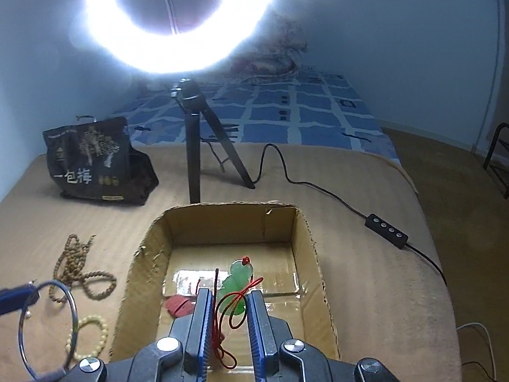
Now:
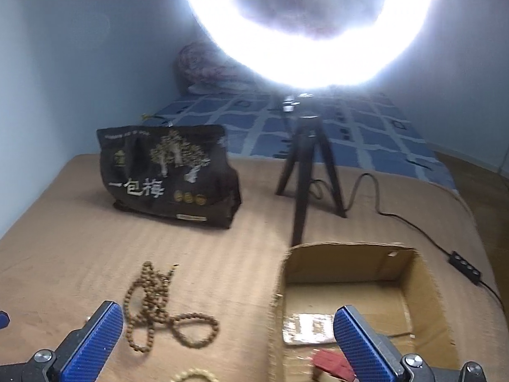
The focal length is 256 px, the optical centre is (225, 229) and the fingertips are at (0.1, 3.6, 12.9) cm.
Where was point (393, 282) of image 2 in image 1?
[285, 243]
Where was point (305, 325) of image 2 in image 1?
[182, 280]
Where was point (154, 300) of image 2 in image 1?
[72, 263]
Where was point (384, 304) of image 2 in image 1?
[271, 264]
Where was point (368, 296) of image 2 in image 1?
[254, 256]
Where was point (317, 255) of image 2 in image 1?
[192, 217]
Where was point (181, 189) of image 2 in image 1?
[102, 174]
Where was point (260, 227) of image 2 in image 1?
[169, 201]
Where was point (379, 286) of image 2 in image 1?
[268, 246]
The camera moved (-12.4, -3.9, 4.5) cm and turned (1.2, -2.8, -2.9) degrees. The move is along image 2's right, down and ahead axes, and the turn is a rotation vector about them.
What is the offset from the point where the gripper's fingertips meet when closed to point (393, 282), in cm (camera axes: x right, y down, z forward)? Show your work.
In image 1: (285, 243)
Lens distortion: too large to triangulate
Depth ≈ 26.8 cm
Right of the camera ≈ 21.3 cm
Down from the camera ≈ 6.8 cm
From the fingertips = (right, down, depth) - fingertips = (21.3, 6.8, 26.8) - (0.1, 3.6, 12.9) = (21.2, 3.2, 13.9) cm
Between the fingers? no
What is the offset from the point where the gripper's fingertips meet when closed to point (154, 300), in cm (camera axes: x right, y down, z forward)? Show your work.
In image 1: (72, 263)
Lens distortion: too large to triangulate
Depth ≈ 28.2 cm
Right of the camera ≈ -8.3 cm
Down from the camera ≈ 8.3 cm
From the fingertips = (right, down, depth) - fingertips = (-8.3, 8.3, 28.2) - (0.1, 3.6, 12.9) = (-8.4, 4.7, 15.3) cm
Between the fingers? no
